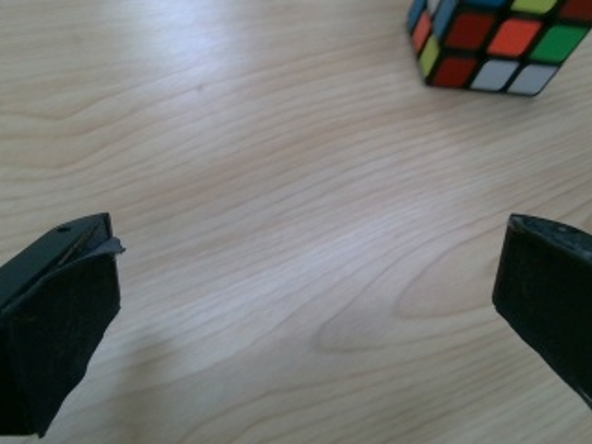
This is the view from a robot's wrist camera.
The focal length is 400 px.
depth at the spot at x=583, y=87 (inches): 8.3
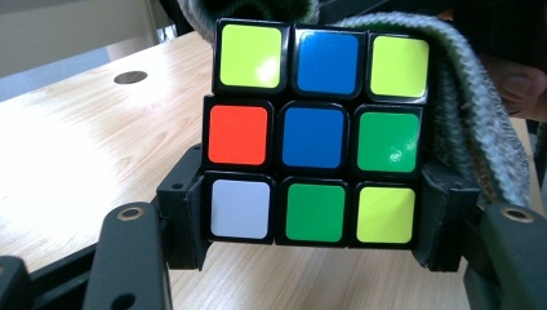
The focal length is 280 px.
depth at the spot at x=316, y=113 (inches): 3.2
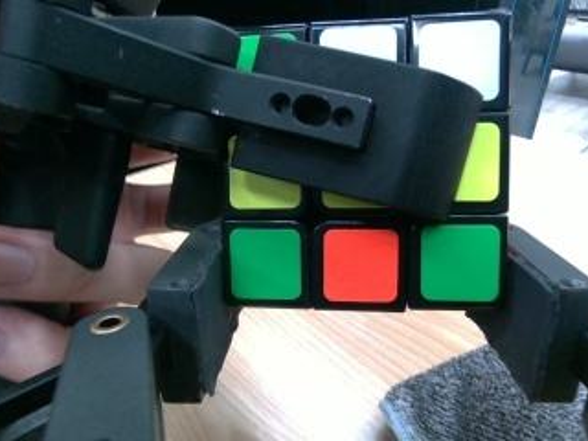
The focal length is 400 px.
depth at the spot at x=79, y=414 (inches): 2.3
